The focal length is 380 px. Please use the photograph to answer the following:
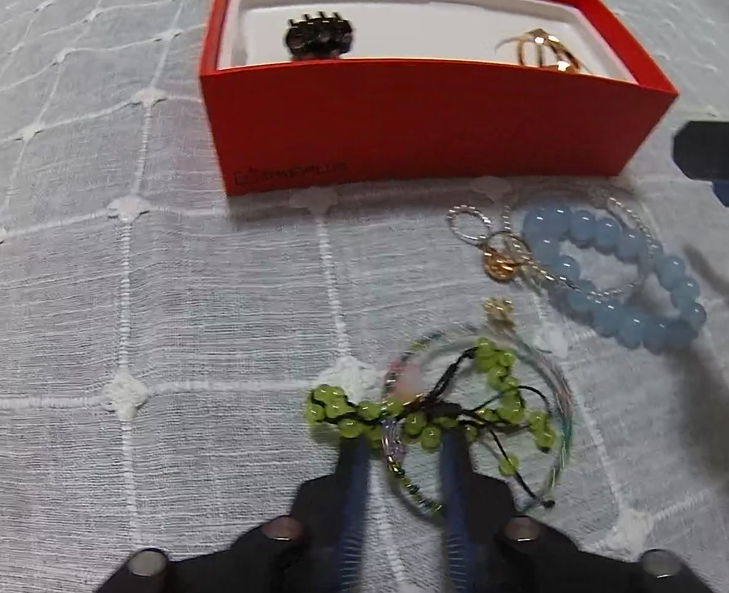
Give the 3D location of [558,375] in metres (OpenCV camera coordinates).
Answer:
(0.063, 0.026, 0.134)

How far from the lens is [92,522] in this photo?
0.102 m

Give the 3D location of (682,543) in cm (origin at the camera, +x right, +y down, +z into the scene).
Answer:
(10.3, 8.1, 10.2)

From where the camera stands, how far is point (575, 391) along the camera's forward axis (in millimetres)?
131

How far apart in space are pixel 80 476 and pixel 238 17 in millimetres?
174

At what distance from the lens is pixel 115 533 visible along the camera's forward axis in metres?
0.101

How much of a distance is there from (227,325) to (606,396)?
0.412ft

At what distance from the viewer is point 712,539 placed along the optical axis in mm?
101

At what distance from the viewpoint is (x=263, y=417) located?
12.1 cm

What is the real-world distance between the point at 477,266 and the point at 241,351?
0.277 ft

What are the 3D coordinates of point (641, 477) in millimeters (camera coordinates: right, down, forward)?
(89, 58, 115)

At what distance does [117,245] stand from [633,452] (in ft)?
0.632

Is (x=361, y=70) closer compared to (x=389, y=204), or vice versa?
(x=361, y=70)

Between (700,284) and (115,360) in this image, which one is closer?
(115,360)

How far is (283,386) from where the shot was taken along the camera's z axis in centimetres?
12.6

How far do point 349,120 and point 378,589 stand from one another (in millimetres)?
140

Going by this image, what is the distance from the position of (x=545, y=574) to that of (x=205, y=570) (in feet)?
0.191

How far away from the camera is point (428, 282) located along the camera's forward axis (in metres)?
0.148

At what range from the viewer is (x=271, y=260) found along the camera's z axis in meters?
0.147

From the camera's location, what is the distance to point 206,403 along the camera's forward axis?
0.399 feet

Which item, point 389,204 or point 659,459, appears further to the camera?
point 389,204
